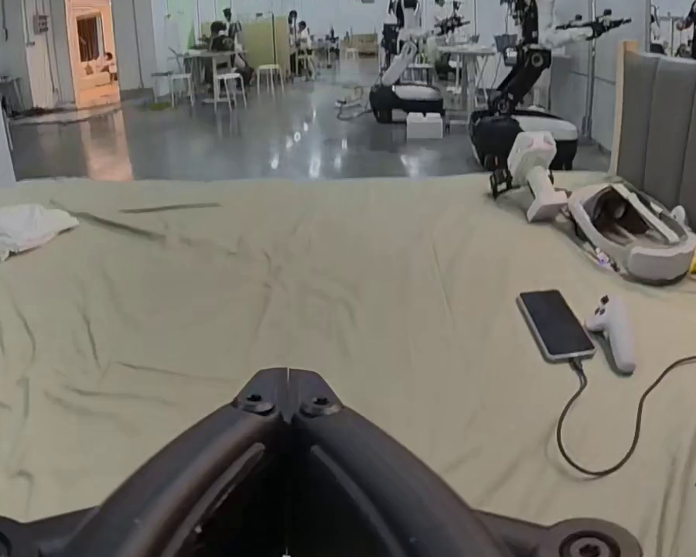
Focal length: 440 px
> How far into the scene is the spot at pixel <219, 386>, counting from the camera (inches)?
19.5 in
> How far into the scene is the spot at pixel <654, 107>, counting from the camera (inches)?
33.7 in
> How far into the scene is the spot at pixel <140, 454>, counting from the camera (inches)?
15.7 in
> How far into the scene is the spot at pixel <131, 206>, counting from the camera (inches)?
38.9 in
